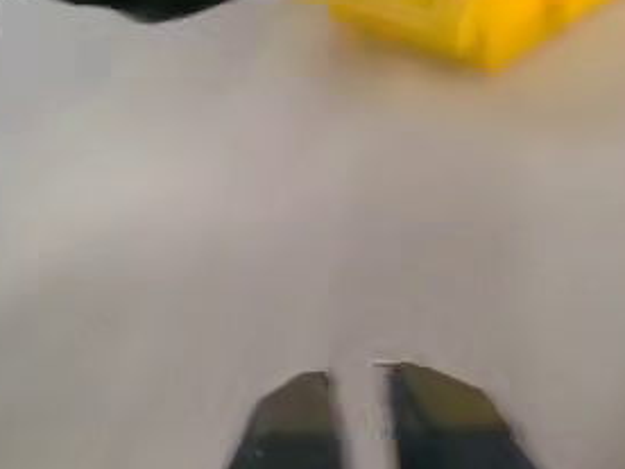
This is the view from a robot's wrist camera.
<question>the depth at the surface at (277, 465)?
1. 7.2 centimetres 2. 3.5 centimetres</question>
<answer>1. 7.2 centimetres</answer>
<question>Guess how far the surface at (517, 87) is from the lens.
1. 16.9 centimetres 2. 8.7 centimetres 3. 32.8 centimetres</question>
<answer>3. 32.8 centimetres</answer>
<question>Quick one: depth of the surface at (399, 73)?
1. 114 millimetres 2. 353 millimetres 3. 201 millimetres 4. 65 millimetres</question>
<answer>2. 353 millimetres</answer>
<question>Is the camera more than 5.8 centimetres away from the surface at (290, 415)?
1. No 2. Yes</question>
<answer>2. Yes</answer>
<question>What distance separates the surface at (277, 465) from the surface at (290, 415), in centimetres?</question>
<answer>0.9 centimetres</answer>
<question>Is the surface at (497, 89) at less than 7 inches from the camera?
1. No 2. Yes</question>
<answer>1. No</answer>
